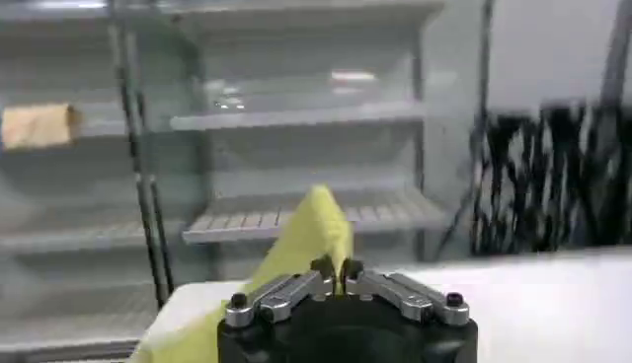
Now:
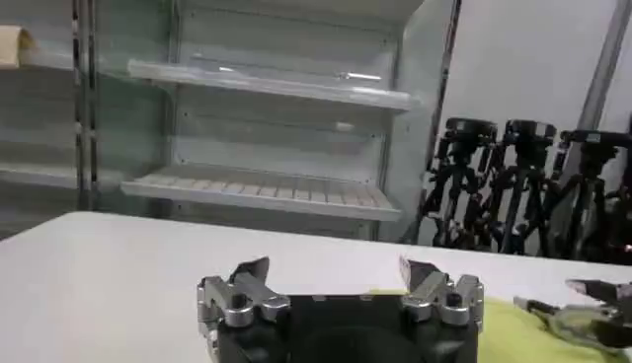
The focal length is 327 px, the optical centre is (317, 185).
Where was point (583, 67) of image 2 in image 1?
[599, 34]
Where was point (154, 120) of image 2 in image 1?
[193, 161]
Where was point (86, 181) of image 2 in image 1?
[154, 238]
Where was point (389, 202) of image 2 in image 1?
[430, 204]
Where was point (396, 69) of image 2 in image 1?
[418, 72]
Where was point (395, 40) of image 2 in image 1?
[412, 43]
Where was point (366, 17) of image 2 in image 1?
[382, 26]
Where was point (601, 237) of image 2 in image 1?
out of view
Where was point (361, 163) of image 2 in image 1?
[397, 167]
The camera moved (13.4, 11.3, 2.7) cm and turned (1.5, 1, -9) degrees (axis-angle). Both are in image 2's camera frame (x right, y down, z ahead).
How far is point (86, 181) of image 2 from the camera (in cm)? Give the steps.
Match in image 1: (154, 238)
Lens distortion: small
Corrected for the turn = (154, 238) rotated by (-1.5, -1, 9) degrees = (139, 220)
Disparity in x = 139 - 86 = 53 px
Pixels from centre = 139 - 317 = -178 px
Depth = (focal length * move right - pixels from centre * move ahead) / disparity = (327 * 13.4 - (-178) * 2.7) / 53 = (4381.8 - (-480.6)) / 53 = 4862.4 / 53 = 91.7 cm
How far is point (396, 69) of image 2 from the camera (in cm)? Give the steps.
Match in image 1: (418, 72)
Lens distortion: small
Corrected for the turn = (418, 72) rotated by (-1.5, -1, 9) degrees = (427, 99)
Disparity in x = 427 - 396 = 31 px
Pixels from centre = 427 - 317 = 110 px
Depth = (focal length * move right - pixels from centre * move ahead) / disparity = (327 * 13.4 - 110 * 2.7) / 31 = (4381.8 - 297) / 31 = 4084.8 / 31 = 131.8 cm
